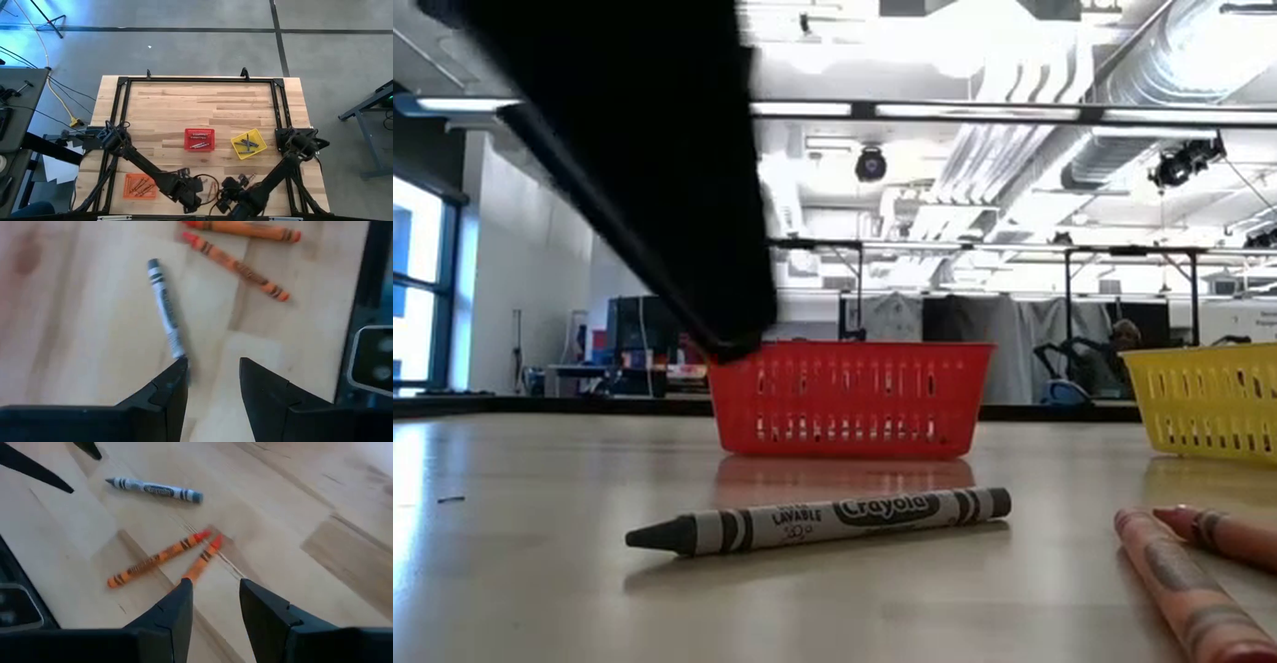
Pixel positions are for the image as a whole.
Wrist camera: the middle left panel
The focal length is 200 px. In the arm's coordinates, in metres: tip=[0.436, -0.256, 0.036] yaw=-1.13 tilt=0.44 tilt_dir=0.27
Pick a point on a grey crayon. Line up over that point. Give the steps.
Grey crayon: at (164, 307)
Where the gripper would land: (207, 363)
Offset right in the image ≈ -0.032 m
Offset up in the image ≈ 0.040 m
Image right, in the arm's axes = (cos(yaw), sin(yaw)) = (cos(-1.13), sin(-1.13)) = (0.427, -0.904)
Image up, in the arm's axes = (-sin(yaw), cos(yaw)) = (0.904, 0.427)
Move = offset right × image right + offset up × image up = -0.032 × (0.427, -0.904) + 0.040 × (0.904, 0.427) = (0.022, 0.046) m
Target = tip + move = (0.436, -0.256) + (0.022, 0.046) = (0.458, -0.210) m
Length of the move = √(0.022² + 0.046²) = 0.051 m
Already lined up (within 0.02 m)? 0.051 ≥ 0.02, so no
